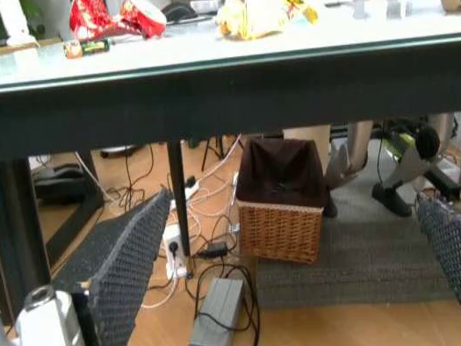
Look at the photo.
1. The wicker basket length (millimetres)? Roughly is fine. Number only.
292
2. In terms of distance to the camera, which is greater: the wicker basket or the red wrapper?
wicker basket
